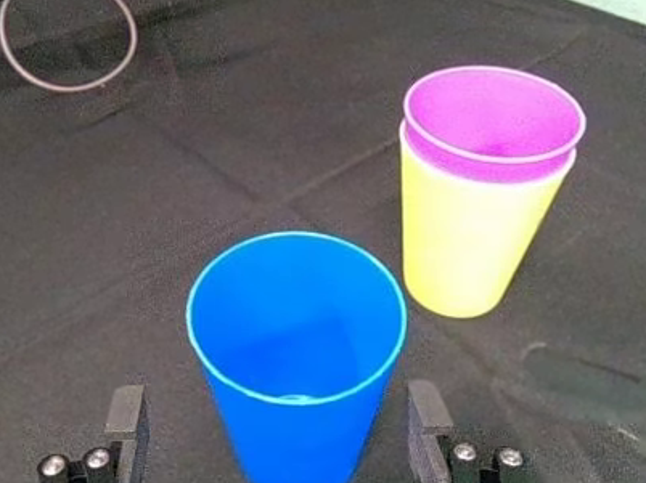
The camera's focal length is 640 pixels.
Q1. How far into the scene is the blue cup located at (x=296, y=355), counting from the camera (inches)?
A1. 9.4 in

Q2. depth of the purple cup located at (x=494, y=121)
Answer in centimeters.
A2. 26.5 cm

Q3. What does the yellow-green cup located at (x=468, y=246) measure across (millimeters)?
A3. 56 mm

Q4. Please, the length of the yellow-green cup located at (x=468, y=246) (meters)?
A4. 0.104 m

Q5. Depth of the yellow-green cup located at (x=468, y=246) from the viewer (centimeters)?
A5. 24.5 cm

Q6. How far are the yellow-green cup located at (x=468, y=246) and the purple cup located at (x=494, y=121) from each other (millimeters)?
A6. 58 mm

